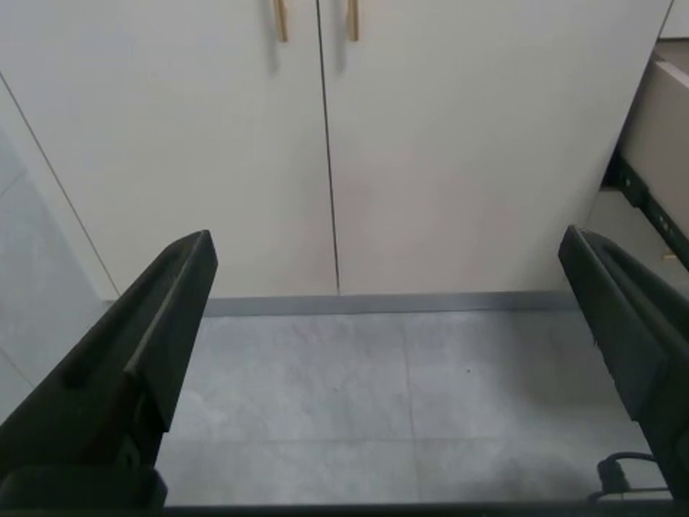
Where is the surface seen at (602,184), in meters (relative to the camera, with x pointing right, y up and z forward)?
(0.410, 0.118, 0.729)

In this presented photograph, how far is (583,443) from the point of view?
77.6cm

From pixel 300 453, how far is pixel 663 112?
746 mm

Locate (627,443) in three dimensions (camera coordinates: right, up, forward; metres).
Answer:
(0.484, -0.315, 0.771)

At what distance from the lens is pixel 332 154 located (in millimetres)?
690

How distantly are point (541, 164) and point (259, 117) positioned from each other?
1.381 feet

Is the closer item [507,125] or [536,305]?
[507,125]

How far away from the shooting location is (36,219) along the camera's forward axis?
2.370 feet

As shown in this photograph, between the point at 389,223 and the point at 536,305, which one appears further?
the point at 536,305

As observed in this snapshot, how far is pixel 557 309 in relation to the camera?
99.1 centimetres

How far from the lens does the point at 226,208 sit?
2.487ft

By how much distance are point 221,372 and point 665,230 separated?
78.8 centimetres

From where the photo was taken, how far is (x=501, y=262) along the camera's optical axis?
2.759 ft

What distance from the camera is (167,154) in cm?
68.7

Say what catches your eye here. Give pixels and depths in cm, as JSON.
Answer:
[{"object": "cabinet doors", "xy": [472, 129], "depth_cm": 66.0}]

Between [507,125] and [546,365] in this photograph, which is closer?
[507,125]

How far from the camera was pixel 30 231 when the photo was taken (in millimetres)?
708

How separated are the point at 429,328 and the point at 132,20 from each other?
740 mm
